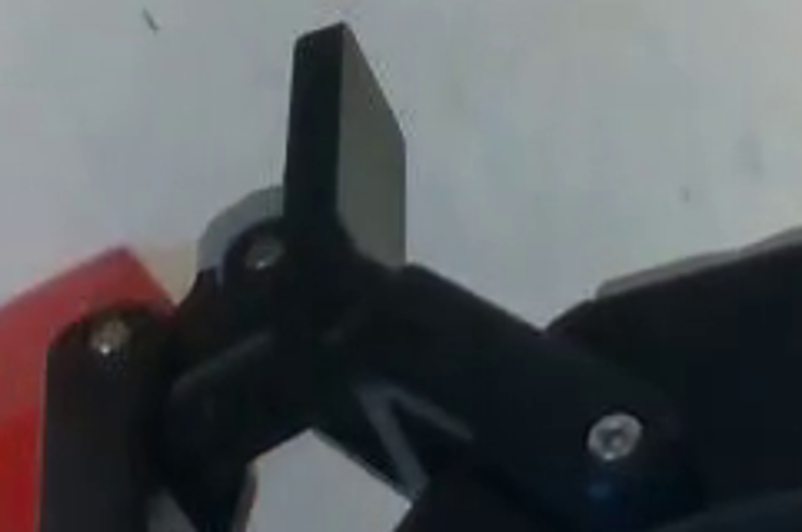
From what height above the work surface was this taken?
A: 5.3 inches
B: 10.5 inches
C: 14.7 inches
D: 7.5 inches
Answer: C
